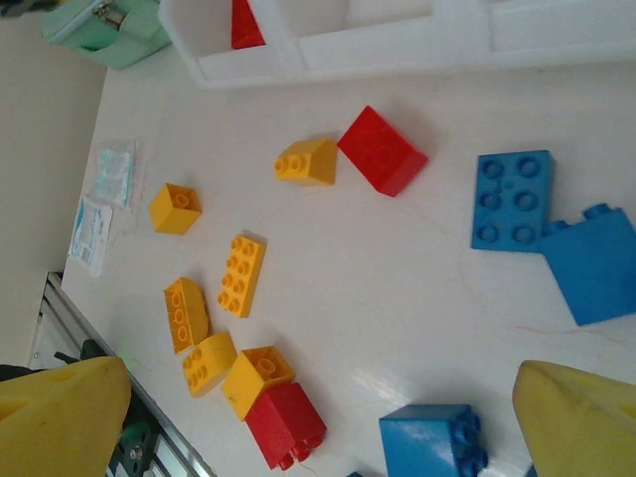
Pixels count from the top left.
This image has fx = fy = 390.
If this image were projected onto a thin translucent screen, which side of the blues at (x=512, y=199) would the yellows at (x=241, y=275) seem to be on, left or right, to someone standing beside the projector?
left
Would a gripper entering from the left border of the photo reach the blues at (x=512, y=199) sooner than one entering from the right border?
no
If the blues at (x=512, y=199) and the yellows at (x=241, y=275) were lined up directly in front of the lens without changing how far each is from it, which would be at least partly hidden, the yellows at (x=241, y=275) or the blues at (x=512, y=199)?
the yellows
